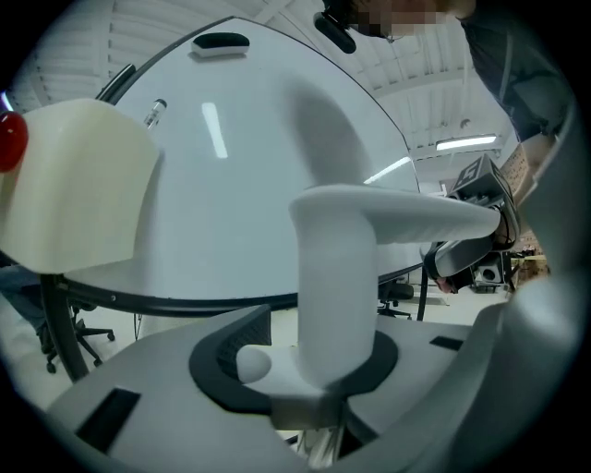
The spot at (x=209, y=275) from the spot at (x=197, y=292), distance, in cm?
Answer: Somewhere around 2.1 centimeters.
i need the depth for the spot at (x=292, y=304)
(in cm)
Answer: Maybe 16.4 centimeters.
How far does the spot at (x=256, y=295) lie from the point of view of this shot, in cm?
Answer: 14.5 centimeters.
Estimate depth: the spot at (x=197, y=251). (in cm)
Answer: Somewhere near 12.1 centimeters.
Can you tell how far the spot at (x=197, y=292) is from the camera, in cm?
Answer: Maybe 11.6 centimeters.
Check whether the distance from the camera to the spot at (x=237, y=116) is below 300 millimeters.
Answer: Yes.
